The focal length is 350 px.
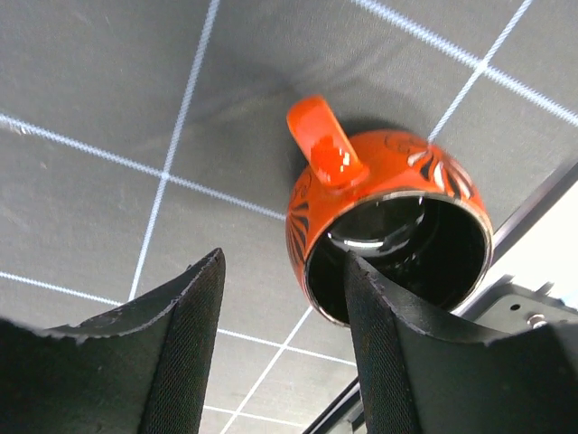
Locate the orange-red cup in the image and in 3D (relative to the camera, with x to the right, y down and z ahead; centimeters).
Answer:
[388, 212], at (4.8, -0.2, 17.1)

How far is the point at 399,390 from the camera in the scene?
0.08m

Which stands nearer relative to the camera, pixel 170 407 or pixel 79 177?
pixel 170 407

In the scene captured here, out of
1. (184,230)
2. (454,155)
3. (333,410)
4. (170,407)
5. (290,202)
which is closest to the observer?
(170,407)

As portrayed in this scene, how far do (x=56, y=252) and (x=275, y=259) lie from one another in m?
0.12

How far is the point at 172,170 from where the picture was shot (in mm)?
173

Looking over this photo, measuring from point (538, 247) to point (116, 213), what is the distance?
0.24m

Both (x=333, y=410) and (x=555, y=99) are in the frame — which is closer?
(x=555, y=99)

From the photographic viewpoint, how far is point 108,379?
0.182ft

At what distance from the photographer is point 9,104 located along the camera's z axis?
0.502 ft

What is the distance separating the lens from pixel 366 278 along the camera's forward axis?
112mm

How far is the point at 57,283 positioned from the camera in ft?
0.70

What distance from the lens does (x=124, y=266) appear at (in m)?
0.21

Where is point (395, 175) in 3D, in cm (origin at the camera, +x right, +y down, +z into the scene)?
(3.5, -1.4, 11.9)

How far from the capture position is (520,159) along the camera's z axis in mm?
174

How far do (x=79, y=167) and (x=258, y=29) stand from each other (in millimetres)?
108

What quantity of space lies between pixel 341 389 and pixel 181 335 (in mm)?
235

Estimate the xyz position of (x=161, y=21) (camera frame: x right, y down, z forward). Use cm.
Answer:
(-5.0, -7.6, 13.7)
